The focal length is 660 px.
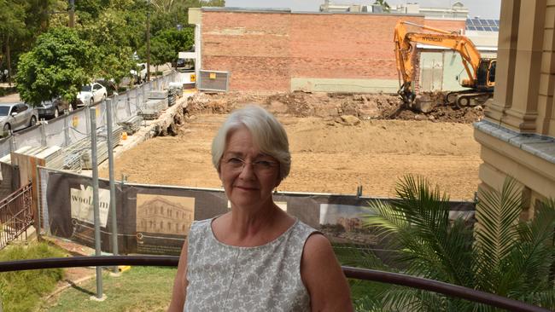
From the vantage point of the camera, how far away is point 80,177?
1584 cm

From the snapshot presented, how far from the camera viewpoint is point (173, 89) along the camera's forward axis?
4397 centimetres

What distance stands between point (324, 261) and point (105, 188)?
13910 mm

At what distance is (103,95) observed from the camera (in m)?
44.0

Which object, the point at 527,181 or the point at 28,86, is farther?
the point at 28,86

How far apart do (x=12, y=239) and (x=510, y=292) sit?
12.8 meters

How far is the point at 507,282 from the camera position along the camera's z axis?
640 cm

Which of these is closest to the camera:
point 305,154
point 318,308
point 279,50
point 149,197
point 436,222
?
point 318,308

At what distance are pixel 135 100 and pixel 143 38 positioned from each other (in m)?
39.0

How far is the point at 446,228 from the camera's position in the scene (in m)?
7.28

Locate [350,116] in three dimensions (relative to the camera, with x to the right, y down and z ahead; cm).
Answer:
(427, -232, 3859)

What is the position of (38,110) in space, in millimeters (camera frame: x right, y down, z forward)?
(-12590, -2410, 34812)

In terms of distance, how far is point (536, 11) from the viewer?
10945mm

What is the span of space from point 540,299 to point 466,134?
1190 inches

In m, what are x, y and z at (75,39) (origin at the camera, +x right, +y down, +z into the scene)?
(-10.30, -5.94, 33.66)

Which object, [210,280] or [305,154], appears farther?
[305,154]

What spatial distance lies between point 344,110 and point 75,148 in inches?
976

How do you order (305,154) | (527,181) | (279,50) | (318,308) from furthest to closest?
(279,50) > (305,154) > (527,181) > (318,308)

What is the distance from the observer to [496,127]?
12.1 metres

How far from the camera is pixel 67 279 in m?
14.9

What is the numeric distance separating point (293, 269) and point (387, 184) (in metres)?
23.2

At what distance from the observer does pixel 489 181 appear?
12.1 meters

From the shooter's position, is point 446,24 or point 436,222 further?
point 446,24
